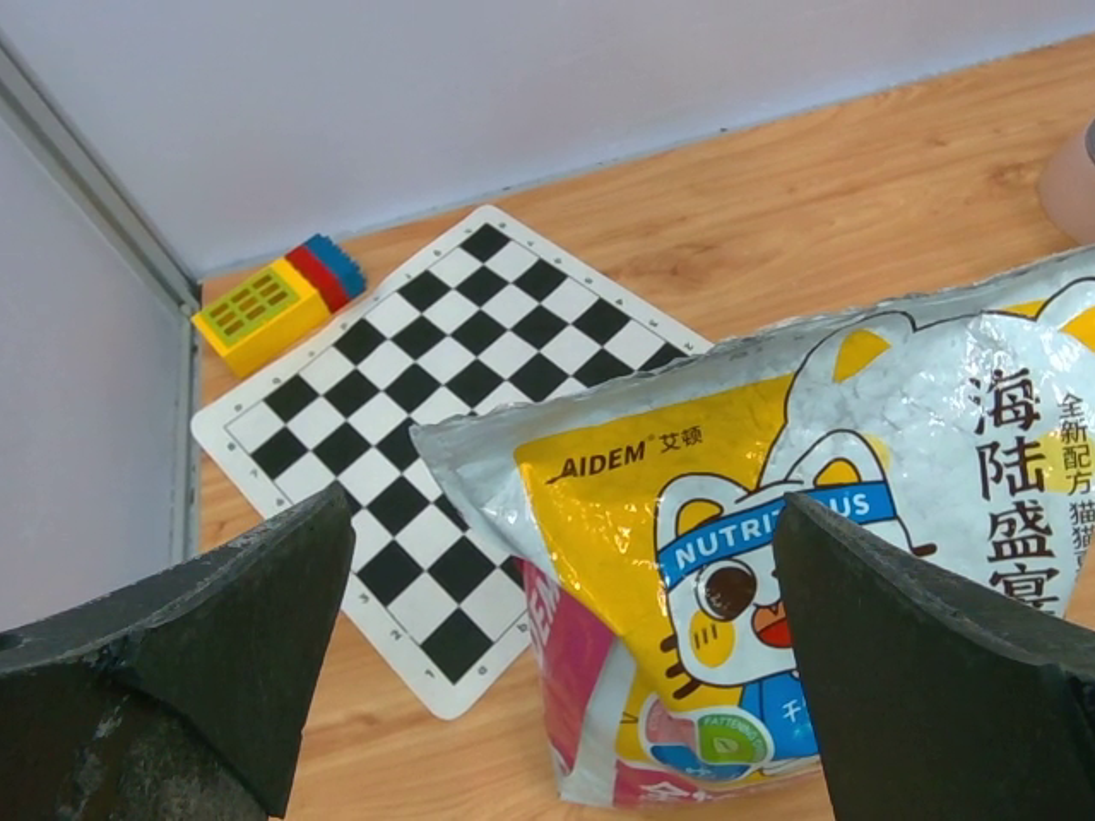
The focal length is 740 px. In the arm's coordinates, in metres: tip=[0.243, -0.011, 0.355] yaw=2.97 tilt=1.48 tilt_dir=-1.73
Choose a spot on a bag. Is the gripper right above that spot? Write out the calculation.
Bag: at (929, 409)
Where the gripper would land: (629, 721)
Error right in the image ≈ 0.126 m
Error up in the image ≈ 0.094 m
Image right, in the arm's axes = (cos(yaw), sin(yaw)) = (cos(2.97), sin(2.97)) = (-0.985, 0.171)
Image up, in the arm's axes = (-sin(yaw), cos(yaw)) = (-0.171, -0.985)
Move = error right · image right + error up · image up = 0.126 · (-0.985, 0.171) + 0.094 · (-0.171, -0.985) = (-0.140, -0.071) m
Goal = tip + move = (0.243, -0.011) + (-0.140, -0.071) = (0.103, -0.082) m
Distance to move = √((-0.140)² + (-0.071)²) = 0.157 m
Lined up (within 0.02 m)? 0.157 ≥ 0.02, so no
